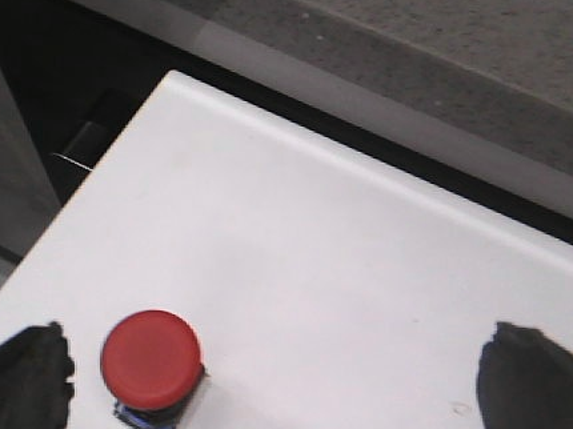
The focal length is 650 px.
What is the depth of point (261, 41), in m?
0.359
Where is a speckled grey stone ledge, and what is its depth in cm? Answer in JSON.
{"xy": [551, 44], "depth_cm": 31.6}
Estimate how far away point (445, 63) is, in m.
0.308
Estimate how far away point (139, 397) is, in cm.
24.1
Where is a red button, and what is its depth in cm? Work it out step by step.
Location: (151, 364)
Endpoints: (101, 360), (200, 360)
Size in pixels = 200 - 101 = 99 px
Physical size ~ 3.7 cm
Distance = focal length * physical size / size in pixels = 650 * 3.7 / 99 = 24.3 cm
